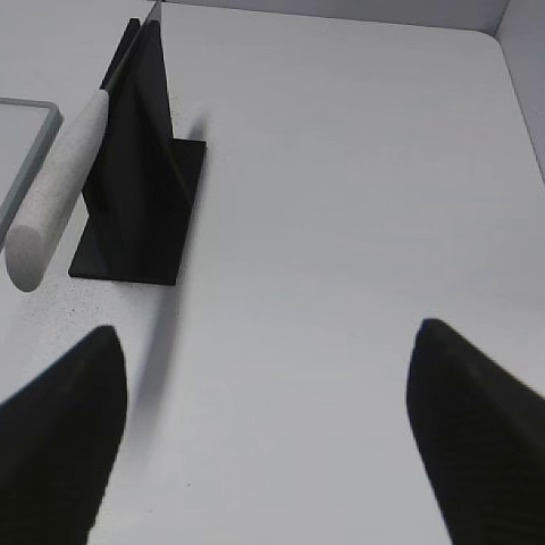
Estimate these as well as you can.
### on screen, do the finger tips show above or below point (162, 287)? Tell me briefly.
In the picture, the finger tips are below point (162, 287).

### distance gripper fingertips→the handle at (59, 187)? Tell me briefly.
The fingertips are 18.9 centimeters from the handle at (59, 187).

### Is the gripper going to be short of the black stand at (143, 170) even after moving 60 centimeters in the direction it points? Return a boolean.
False

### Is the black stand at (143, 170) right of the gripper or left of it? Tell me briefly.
Left.

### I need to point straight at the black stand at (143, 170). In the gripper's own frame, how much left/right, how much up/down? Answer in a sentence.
It's 8.7 centimeters to the left and 4.1 centimeters down in the gripper's frame.

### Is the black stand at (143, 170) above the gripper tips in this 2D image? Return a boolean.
True.

